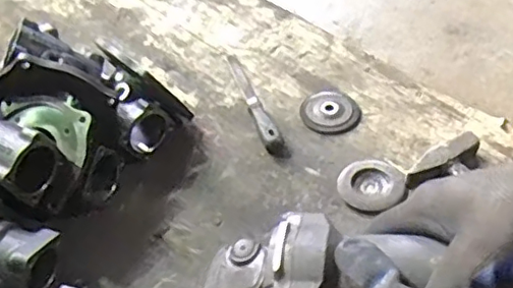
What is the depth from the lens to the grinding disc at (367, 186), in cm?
88.5
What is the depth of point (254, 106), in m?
0.99
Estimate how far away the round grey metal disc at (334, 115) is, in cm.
99.6
